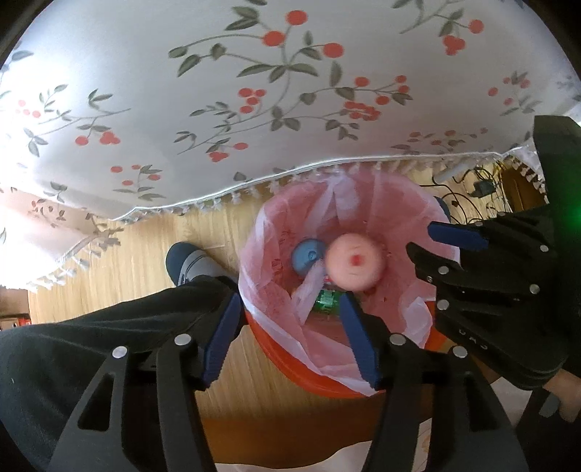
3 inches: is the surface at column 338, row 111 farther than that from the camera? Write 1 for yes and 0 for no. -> 1
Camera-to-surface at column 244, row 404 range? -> 18.8 inches
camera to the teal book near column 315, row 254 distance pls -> This image doesn't seem to have a teal book in it.
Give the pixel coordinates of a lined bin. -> column 276, row 349
